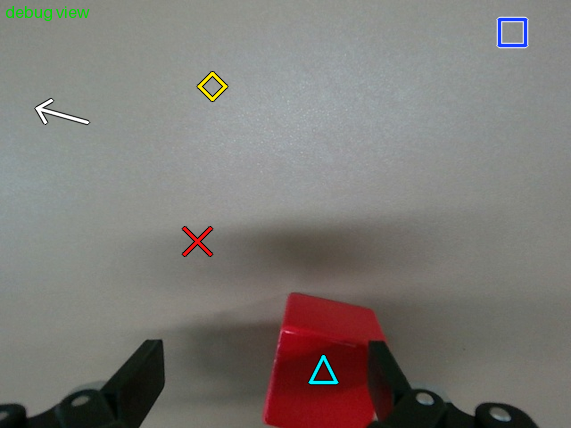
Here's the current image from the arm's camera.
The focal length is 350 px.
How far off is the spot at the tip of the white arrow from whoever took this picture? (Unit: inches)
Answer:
7.5
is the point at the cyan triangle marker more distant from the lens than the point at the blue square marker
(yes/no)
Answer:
no
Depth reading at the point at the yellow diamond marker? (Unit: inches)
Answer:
7.3
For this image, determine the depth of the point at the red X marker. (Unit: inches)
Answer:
7.7
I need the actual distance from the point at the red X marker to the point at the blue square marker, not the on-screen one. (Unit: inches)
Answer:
7.8
